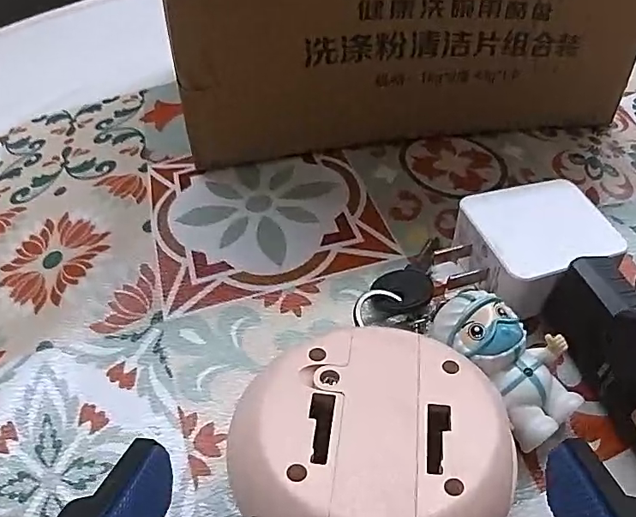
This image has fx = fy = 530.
**Find the depth of the spot at column 529, row 491. No need to be exact. Don't use digits.**
Thirteen centimetres

**Distance of the spot at column 543, row 240 from the lens? No need to be exact. Don't use digits.**
Seventeen centimetres

**hey which is further back, the spot at column 615, row 299 or the spot at column 629, row 6**
The spot at column 629, row 6

